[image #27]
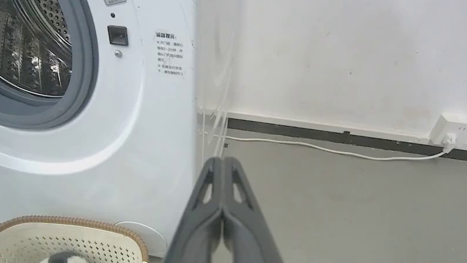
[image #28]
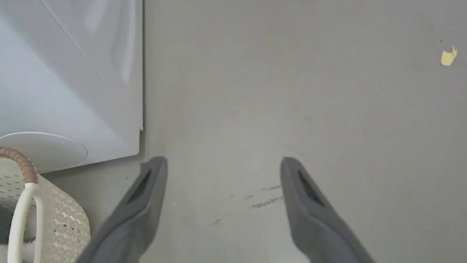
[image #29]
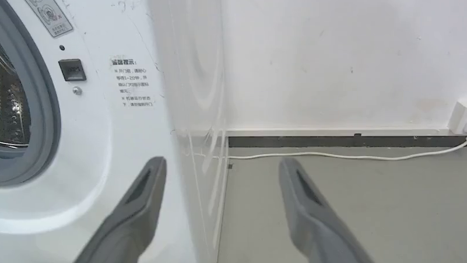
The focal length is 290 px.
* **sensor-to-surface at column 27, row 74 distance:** 28 cm
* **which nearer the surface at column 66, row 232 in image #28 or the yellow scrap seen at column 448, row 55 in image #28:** the surface at column 66, row 232 in image #28
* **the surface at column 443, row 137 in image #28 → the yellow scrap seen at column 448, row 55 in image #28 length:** 15 cm
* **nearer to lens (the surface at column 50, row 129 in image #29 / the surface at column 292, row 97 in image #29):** the surface at column 50, row 129 in image #29
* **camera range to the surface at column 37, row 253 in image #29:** 43 cm
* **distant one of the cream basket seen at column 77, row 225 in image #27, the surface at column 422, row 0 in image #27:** the surface at column 422, row 0 in image #27
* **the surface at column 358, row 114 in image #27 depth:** 92 cm
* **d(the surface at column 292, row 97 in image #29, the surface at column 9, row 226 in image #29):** 71 cm
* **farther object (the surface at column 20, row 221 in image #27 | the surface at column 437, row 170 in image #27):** the surface at column 437, row 170 in image #27
